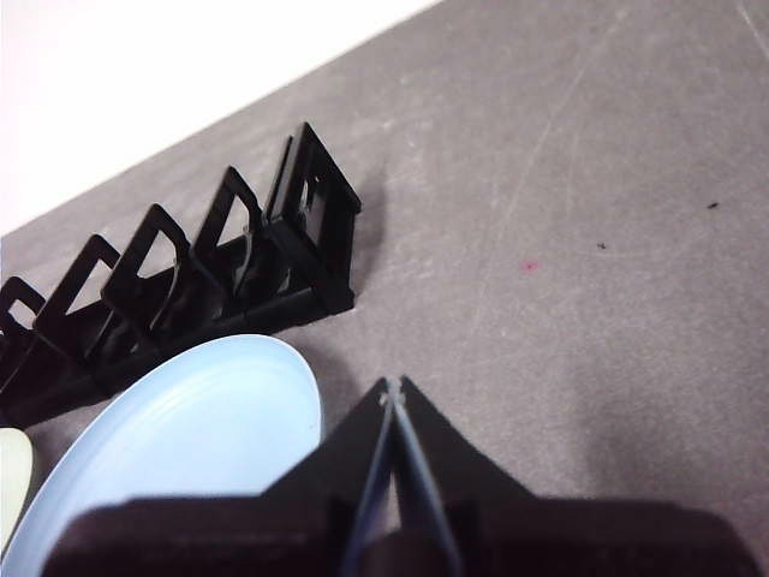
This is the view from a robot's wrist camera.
Compute the lateral displacement of the blue plate at column 207, row 423 from the center of the fingertips. [inches] Round it. Leave out the unit. Use signs: + is right.
Answer: -4
Forward gap along the gripper's pointing direction between gripper tips and the blue plate at column 207, row 423, in inches? Round it. Leave out the unit.
Answer: 6
